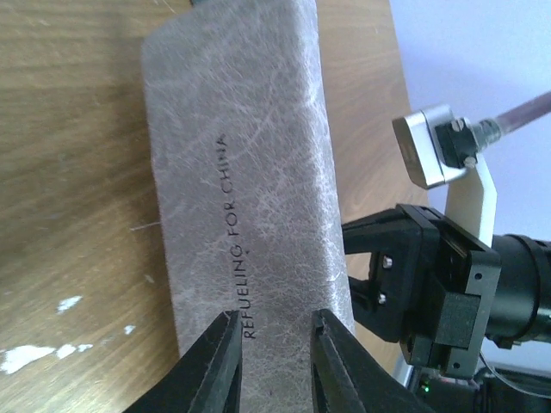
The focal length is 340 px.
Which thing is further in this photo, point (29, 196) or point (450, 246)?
point (450, 246)

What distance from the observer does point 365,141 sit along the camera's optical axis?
34.6 cm

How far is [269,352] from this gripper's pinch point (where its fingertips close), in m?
0.016

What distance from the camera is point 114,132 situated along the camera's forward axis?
0.444ft

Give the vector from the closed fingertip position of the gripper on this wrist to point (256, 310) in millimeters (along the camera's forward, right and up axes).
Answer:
(13, -6, 2)

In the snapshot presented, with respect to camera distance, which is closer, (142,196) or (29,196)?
(29,196)

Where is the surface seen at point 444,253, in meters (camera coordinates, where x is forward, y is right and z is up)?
(0.167, 0.085, -0.021)

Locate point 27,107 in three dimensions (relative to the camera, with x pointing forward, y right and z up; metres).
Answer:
(0.112, -0.083, 0.035)

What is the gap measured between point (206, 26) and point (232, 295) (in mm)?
87

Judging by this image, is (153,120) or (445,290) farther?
(445,290)

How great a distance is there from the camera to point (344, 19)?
32.7 cm

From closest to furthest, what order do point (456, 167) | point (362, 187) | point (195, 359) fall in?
point (195, 359) < point (456, 167) < point (362, 187)

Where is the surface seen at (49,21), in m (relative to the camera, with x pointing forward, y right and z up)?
(0.119, -0.080, 0.067)

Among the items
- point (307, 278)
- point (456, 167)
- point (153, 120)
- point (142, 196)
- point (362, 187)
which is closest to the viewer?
point (307, 278)

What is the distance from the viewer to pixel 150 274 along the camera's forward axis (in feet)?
0.472

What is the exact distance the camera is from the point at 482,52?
47.4cm

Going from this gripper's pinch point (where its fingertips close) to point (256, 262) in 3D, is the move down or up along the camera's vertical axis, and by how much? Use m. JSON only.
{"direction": "up", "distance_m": 0.018}

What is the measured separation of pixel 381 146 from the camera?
15.11 inches

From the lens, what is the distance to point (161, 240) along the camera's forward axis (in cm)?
14.9

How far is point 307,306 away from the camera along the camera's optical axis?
0.099 metres

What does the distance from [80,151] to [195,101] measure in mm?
50

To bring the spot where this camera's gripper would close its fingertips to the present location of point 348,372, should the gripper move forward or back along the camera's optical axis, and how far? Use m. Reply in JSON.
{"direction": "back", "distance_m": 0.035}

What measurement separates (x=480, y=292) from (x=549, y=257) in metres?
0.070

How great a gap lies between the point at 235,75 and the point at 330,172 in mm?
41

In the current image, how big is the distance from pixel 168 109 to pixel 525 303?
0.619 ft

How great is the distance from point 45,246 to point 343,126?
10.04 inches

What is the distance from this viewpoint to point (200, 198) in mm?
115
